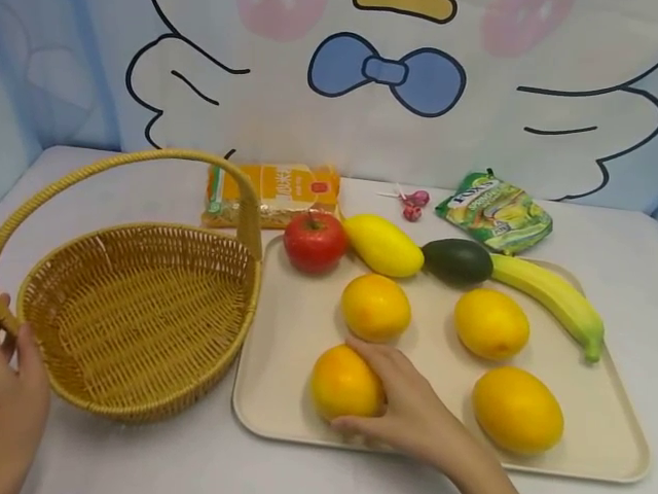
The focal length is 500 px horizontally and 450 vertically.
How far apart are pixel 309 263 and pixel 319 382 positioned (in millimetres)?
176

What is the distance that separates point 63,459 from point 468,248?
0.52 metres

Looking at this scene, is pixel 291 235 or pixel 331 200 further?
pixel 331 200

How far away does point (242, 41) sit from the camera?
63.2 cm

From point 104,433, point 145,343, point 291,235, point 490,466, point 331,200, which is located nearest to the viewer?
point 490,466

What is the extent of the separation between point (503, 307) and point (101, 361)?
448 mm

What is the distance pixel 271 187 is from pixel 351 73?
21.3cm

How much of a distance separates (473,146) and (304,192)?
0.889ft

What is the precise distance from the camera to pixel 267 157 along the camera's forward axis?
80.1 centimetres

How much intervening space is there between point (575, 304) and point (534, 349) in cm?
8.3

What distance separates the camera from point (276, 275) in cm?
66.0

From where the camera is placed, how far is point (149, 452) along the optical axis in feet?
1.61

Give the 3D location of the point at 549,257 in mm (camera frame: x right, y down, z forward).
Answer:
(311, 14, 744)

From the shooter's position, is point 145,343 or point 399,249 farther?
point 399,249

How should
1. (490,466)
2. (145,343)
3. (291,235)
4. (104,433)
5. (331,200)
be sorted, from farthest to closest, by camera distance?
(331,200) > (291,235) > (145,343) > (104,433) > (490,466)

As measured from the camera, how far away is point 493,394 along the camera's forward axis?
0.52 metres

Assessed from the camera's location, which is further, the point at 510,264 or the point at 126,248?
the point at 510,264

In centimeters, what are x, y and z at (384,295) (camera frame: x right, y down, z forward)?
(6.2, 5.9, 58.0)

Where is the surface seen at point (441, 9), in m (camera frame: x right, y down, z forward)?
(0.136, -0.319, 0.596)

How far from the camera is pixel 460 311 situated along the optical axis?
23.57 inches

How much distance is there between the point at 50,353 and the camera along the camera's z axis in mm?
490

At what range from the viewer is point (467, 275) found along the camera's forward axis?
66.8 centimetres

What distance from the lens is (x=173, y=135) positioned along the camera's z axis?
2.566ft
